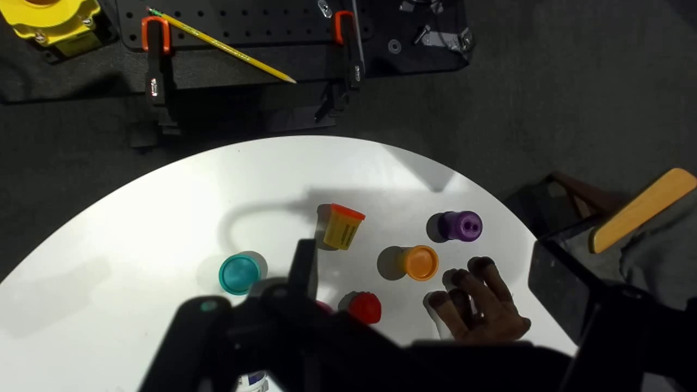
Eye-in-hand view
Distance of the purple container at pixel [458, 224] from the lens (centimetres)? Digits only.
57.9

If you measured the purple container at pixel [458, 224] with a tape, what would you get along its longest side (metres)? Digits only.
0.064

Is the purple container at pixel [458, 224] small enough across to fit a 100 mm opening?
yes

